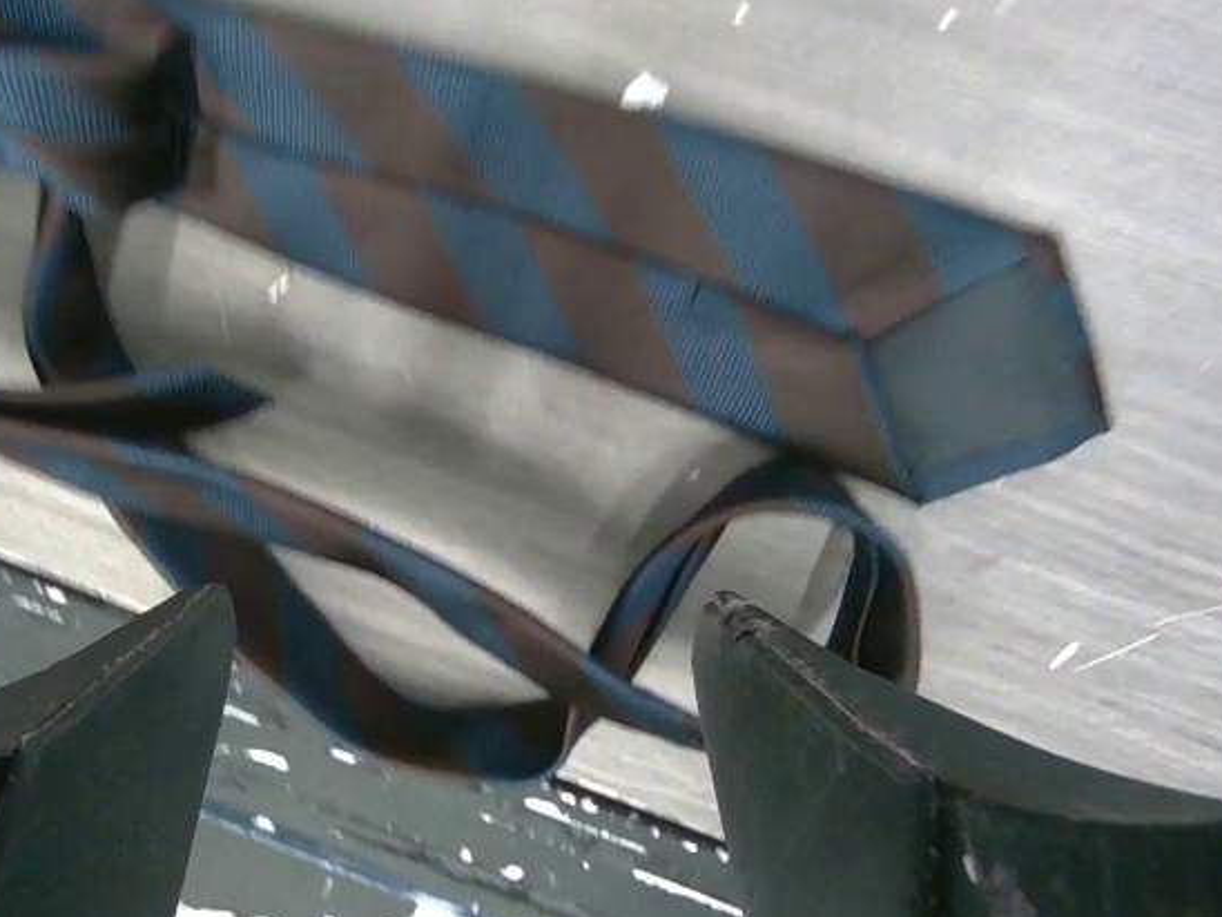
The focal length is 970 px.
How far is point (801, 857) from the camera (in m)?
0.102
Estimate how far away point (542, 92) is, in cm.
22.9
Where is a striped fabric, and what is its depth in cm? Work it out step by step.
Location: (759, 286)
Edge pixels: (259, 669), (427, 53)
Size in pixels = √((427 - 259)² + (669 - 53)²) = 638 px
Real size ≈ 17.0 cm
Distance from the camera = focal length × real size / size in pixels = 970 × 17.0 / 638 = 25.8 cm
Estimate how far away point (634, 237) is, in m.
0.238
